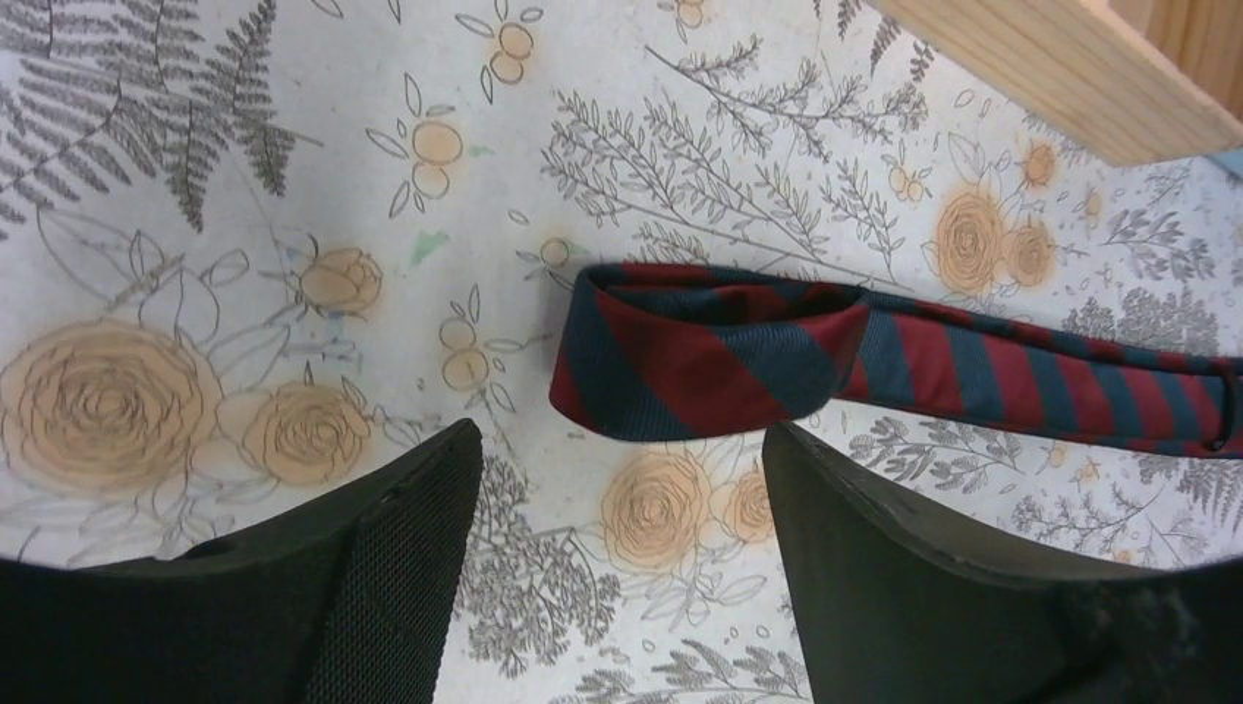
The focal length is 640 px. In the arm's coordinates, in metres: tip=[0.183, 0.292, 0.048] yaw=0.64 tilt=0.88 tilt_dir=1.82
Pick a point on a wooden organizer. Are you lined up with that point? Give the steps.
Wooden organizer: pixel (1120, 66)
Spot straight below the gripper: (601, 427)
Offset right in the image: about 0.200 m
Offset up in the image: about 0.116 m
Image right, in the arm's axes = (cos(yaw), sin(yaw)) = (cos(0.64), sin(0.64)) = (0.802, 0.597)
Image up, in the arm's axes = (-sin(yaw), cos(yaw)) = (-0.597, 0.802)
Move = offset right * image right + offset up * image up = 0.200 * (0.802, 0.597) + 0.116 * (-0.597, 0.802) = (0.091, 0.212) m
Target = tip + move = (0.183, 0.292) + (0.091, 0.212) = (0.274, 0.504) m
Distance to move = sqrt(0.091^2 + 0.212^2) = 0.231 m
Lined up (within 0.02 m)? 0.231 >= 0.02, so no
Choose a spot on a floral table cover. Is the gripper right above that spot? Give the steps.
Floral table cover: pixel (321, 182)
Spot straight below the gripper: (601, 427)
Offset right in the image: about -0.063 m
Offset up in the image: about 0.062 m
Image right, in the arm's axes = (cos(yaw), sin(yaw)) = (cos(0.64), sin(0.64)) = (0.802, 0.597)
Image up, in the arm's axes = (-sin(yaw), cos(yaw)) = (-0.597, 0.802)
Move = offset right * image right + offset up * image up = -0.063 * (0.802, 0.597) + 0.062 * (-0.597, 0.802) = (-0.088, 0.012) m
Target = tip + move = (0.183, 0.292) + (-0.088, 0.012) = (0.095, 0.304) m
Distance to move = sqrt((-0.088)^2 + 0.012^2) = 0.089 m
Lined up (within 0.02 m)? 0.089 >= 0.02, so no
